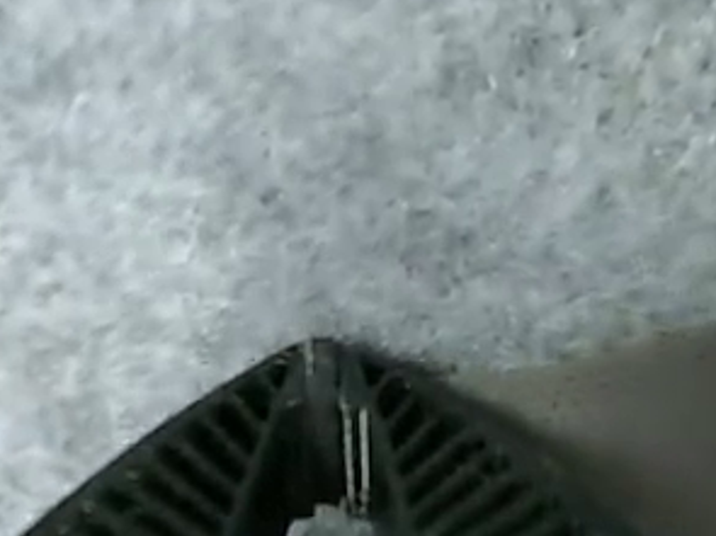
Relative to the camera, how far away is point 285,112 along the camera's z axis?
0.387ft

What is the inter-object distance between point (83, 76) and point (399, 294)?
0.04m

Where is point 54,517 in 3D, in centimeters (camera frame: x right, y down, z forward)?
(-2.6, 2.2, 9.9)

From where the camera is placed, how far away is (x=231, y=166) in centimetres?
11.9

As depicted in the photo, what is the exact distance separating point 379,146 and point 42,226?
3.7 cm

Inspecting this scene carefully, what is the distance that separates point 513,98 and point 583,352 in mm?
31

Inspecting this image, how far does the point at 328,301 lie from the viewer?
124 millimetres

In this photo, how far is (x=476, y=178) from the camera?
0.12m

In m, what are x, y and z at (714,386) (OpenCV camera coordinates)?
(0.042, 0.014, 0.129)

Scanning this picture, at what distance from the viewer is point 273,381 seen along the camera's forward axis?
0.12 meters

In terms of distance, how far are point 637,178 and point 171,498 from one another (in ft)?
0.20

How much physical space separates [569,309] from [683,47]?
1.27 inches

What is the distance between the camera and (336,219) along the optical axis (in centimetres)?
12.2

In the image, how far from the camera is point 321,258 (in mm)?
123

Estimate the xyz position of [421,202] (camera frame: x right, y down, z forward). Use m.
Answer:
(0.007, -0.007, 0.122)

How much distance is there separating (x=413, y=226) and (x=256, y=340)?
0.02 metres

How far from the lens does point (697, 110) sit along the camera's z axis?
4.82 inches

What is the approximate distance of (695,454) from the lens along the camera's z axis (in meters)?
0.13
